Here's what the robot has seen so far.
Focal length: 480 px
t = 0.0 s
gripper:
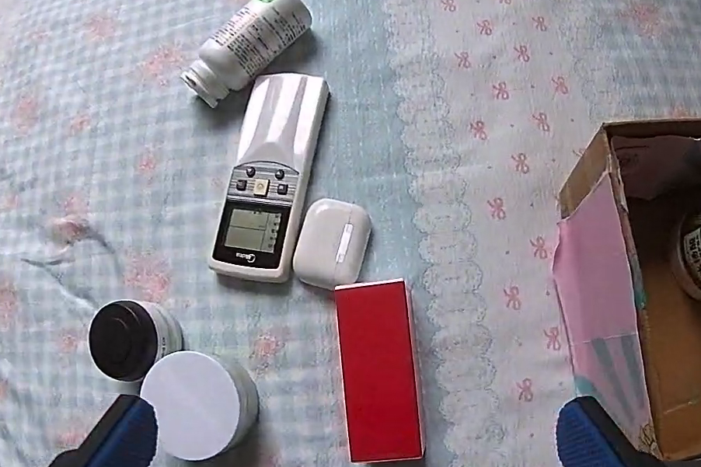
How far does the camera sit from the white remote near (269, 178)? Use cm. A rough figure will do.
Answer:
32 centimeters
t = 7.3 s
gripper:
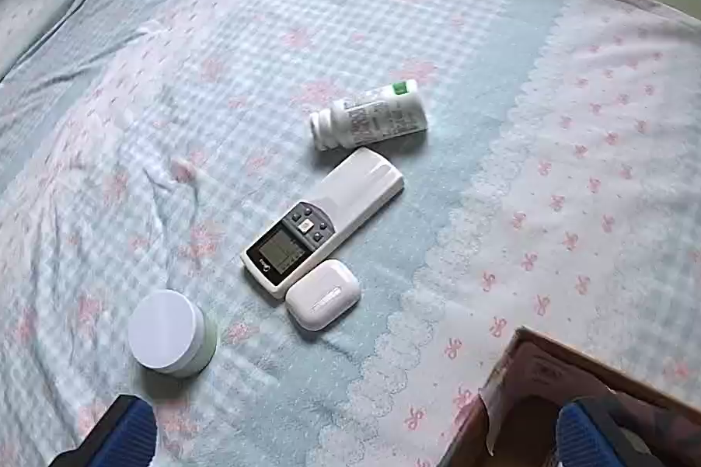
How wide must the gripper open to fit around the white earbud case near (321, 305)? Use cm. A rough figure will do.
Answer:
6 centimeters
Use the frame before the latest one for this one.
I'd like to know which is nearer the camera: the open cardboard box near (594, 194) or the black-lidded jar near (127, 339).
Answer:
the open cardboard box
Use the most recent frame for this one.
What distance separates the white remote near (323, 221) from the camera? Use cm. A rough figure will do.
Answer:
41 centimeters
